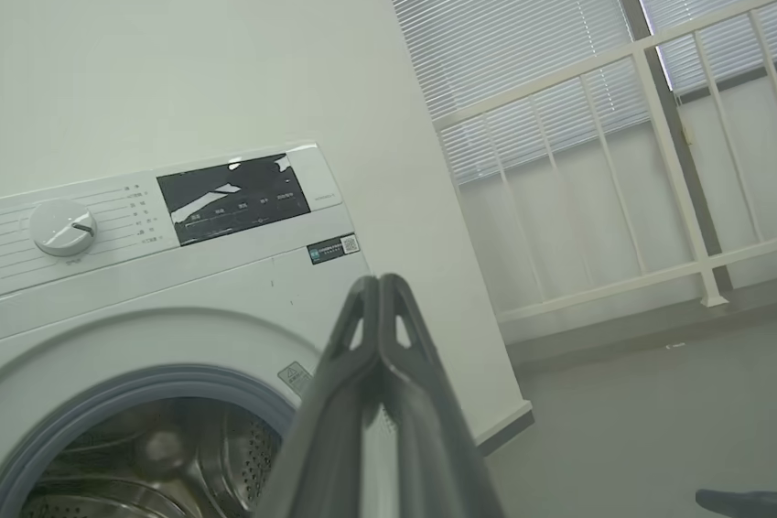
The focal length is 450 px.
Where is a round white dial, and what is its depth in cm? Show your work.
Location: (62, 227)
Opposite edges: (62, 199), (62, 255)
Apparent size = 255 - 199 = 56 px
Actual size ≈ 5.4 cm
Distance from the camera = focal length * actual size / apparent size = 450 * 5.4 / 56 = 43.4 cm
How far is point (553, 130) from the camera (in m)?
1.71
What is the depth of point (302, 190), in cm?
55.0
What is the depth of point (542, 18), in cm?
161.7
